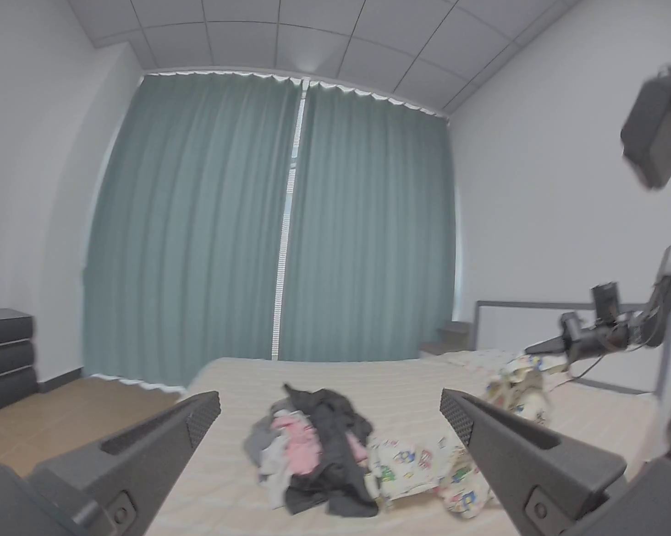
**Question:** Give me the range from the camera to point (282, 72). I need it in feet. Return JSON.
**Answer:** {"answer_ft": 6.2}

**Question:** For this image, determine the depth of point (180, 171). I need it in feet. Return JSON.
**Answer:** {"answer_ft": 5.4}

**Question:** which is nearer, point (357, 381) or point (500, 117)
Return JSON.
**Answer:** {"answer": "point (357, 381)"}

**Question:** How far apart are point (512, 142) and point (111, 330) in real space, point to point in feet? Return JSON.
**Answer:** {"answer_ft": 11.7}

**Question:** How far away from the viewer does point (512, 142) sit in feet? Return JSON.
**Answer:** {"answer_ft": 5.0}

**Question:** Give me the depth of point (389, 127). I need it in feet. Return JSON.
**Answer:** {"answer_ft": 7.0}

